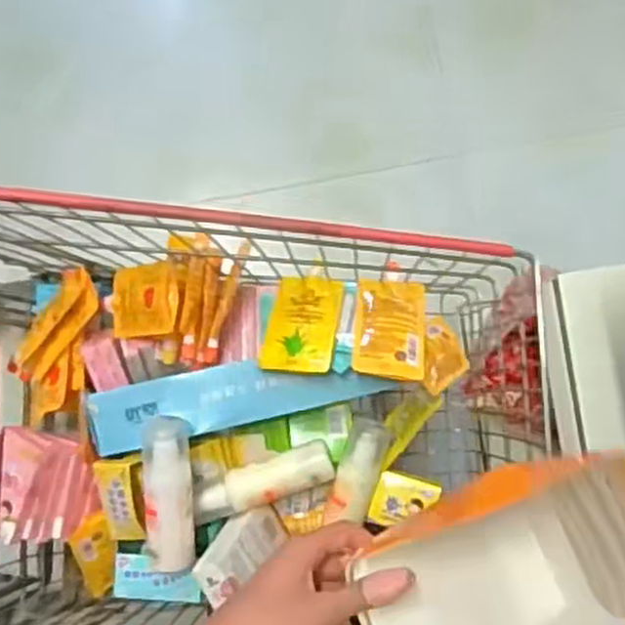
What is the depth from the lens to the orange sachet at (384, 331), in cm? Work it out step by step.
Opposite edges: (388, 279), (388, 379)
True size parallel to the image plane ≈ 10.2 cm
Apparent size = 379 - 279 = 100 px
Focal length ≈ 780 px
Depth = focal length * true size / apparent size = 780 * 10.2 / 100 = 79.6 cm
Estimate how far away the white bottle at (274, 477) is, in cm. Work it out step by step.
Opposite edges: (194, 507), (331, 458)
True size parallel to the image plane ≈ 15.3 cm
Apparent size = sqrt((331 - 194)^2 + (507 - 458)^2) = 145 px
Depth = focal length * true size / apparent size = 780 * 15.3 / 145 = 82.3 cm
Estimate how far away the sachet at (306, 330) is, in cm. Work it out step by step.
Opposite edges: (311, 275), (292, 373)
True size parallel to the image plane ≈ 10.1 cm
Apparent size = sqrt((311 - 292)^2 + (373 - 275)^2) = 100 px
Depth = focal length * true size / apparent size = 780 * 10.1 / 100 = 78.8 cm
